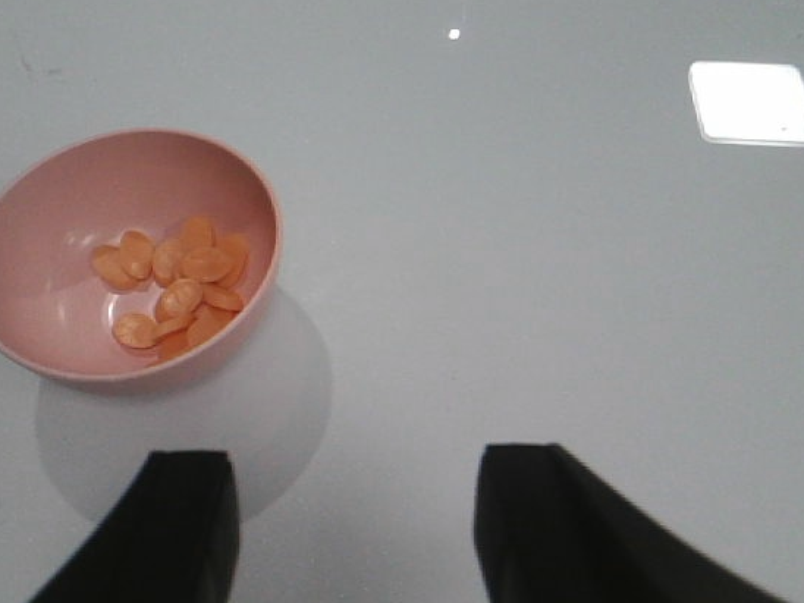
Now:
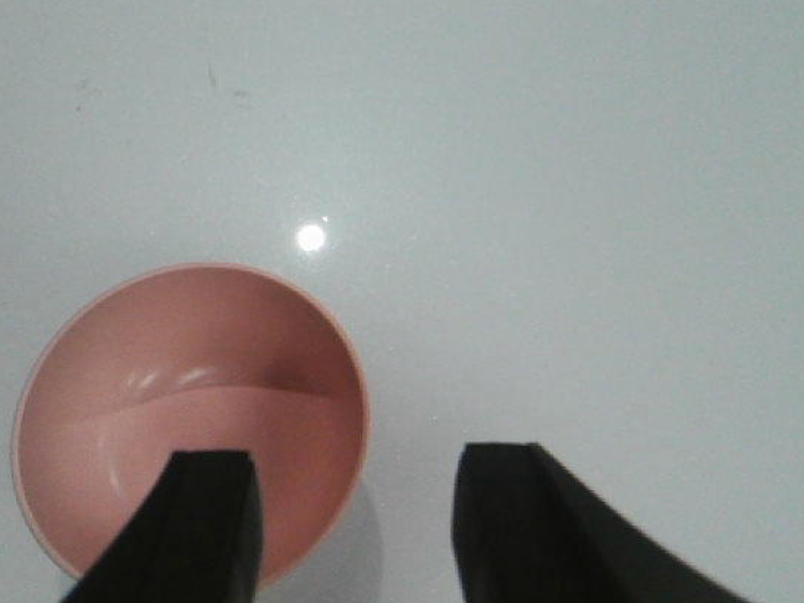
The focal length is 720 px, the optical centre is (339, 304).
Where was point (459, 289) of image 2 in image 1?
[277, 170]
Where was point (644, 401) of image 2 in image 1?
[446, 216]
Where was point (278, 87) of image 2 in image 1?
[90, 54]
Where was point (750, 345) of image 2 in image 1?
[523, 158]
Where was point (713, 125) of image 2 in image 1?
[463, 13]
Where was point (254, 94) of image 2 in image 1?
[69, 63]
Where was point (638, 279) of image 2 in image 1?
[425, 131]
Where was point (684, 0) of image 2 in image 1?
out of view
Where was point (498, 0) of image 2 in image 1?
out of view
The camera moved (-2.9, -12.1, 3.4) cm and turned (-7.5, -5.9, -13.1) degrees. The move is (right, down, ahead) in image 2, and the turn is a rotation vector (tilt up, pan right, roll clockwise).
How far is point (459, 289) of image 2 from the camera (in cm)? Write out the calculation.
Match in image 1: (277, 170)
Lens distortion: small
Without the rotation = (277, 170) rotated by (7.5, 5.9, 13.1) degrees = (394, 68)
Parallax in y = 68 - 289 = -221 px
Pixels from centre = 68 - 304 = -236 px
Depth = (focal length × move down - pixels from centre × move ahead) / parallax = (720 × (-12.1) - (-236) × 3.4) / (-221) = (-8712 - (-802.4)) / (-221) = -7909.6 / (-221) = 35.8 cm
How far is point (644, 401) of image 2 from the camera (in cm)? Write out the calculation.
Match in image 1: (446, 216)
Lens distortion: small
Without the rotation = (446, 216) rotated by (7.5, 5.9, 13.1) degrees = (555, 153)
Parallax in y = 153 - 401 = -248 px
Pixels from centre = 153 - 304 = -151 px
Depth = (focal length × move down - pixels from centre × move ahead) / parallax = (720 × (-12.1) - (-151) × 3.4) / (-248) = (-8712 - (-513.4)) / (-248) = -8198.6 / (-248) = 33.1 cm
